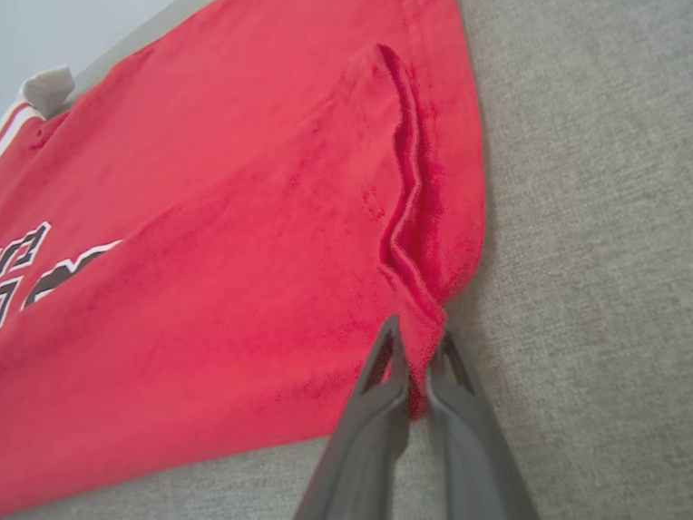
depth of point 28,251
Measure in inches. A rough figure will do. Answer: 9 inches
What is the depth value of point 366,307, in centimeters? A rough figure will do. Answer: 11 centimeters
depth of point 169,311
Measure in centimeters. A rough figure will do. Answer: 16 centimeters
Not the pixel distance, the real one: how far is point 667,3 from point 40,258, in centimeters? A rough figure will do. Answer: 25 centimeters
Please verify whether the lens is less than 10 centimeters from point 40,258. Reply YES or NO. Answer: NO
